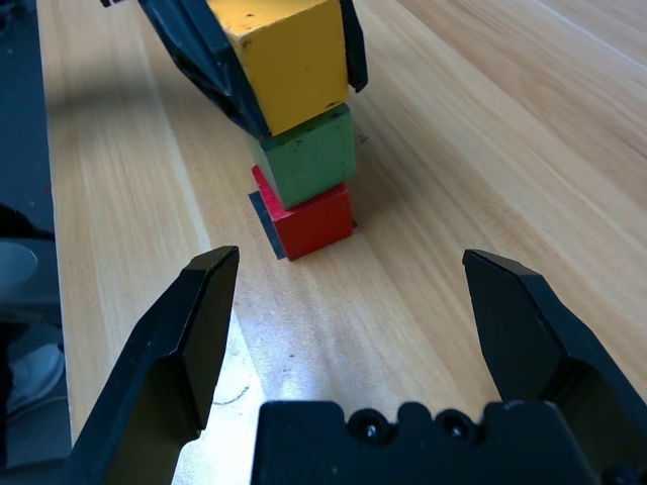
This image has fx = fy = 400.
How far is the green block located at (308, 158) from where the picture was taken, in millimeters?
175 mm
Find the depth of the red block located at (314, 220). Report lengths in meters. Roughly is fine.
0.20 m
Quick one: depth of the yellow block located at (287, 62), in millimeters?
139 mm
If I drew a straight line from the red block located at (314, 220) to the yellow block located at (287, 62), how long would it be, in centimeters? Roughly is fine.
8 cm
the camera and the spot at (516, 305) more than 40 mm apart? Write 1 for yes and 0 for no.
1
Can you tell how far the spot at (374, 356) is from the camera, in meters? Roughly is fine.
0.19 m
